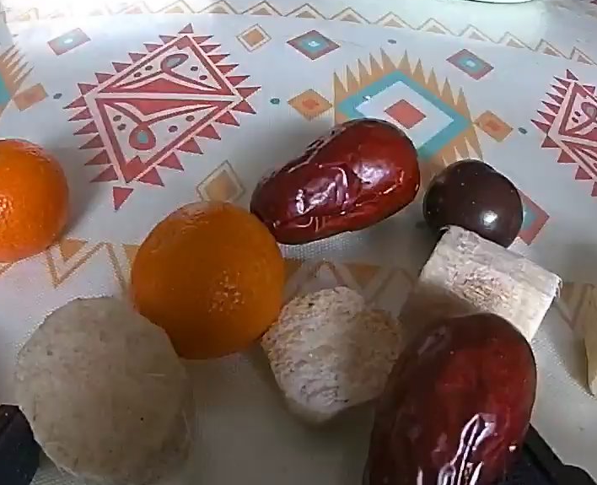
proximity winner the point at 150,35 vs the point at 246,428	point at 246,428
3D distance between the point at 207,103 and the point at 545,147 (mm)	132
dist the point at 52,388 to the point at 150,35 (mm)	181
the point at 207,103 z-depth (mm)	187
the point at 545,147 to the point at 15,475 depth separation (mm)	97
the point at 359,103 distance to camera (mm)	191
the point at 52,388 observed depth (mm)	84
